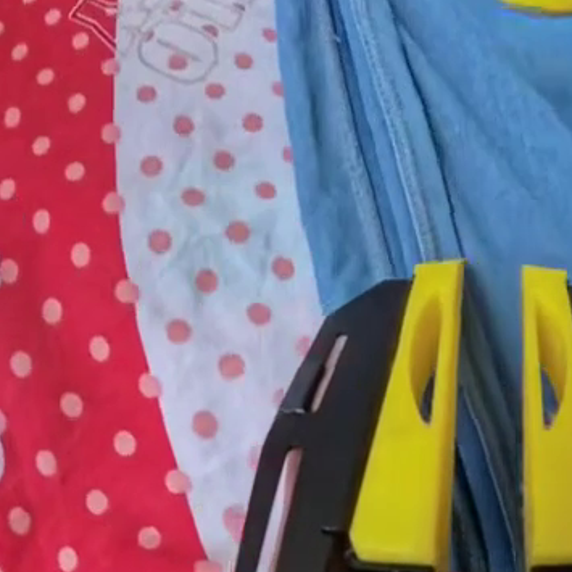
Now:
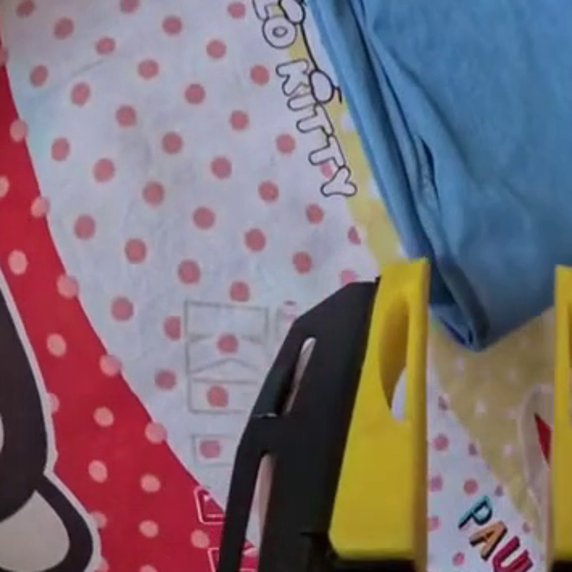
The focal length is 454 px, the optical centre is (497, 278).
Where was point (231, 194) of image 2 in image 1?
out of view
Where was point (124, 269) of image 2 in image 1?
out of view
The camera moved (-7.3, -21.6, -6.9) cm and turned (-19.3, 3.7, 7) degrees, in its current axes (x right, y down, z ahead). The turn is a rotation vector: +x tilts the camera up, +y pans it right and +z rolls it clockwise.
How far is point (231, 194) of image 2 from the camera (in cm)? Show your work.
Match in image 1: out of view, so can't triangulate
Depth by eye ≈ 14.0 cm
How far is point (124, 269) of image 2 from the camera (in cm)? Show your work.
Match in image 1: out of view, so can't triangulate
Depth by eye ≈ 11.6 cm
